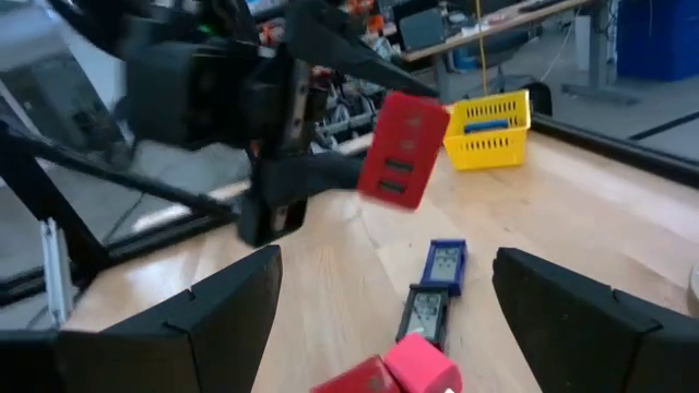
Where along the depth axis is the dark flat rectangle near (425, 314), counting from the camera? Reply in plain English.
Maybe 0.9 feet.
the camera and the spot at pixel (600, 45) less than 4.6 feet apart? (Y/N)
N
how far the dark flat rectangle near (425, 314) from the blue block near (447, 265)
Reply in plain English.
I'd say 0.2 feet.
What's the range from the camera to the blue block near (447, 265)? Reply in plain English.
That's 1.1 feet.
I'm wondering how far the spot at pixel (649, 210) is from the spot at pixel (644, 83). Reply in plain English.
~10.2 feet
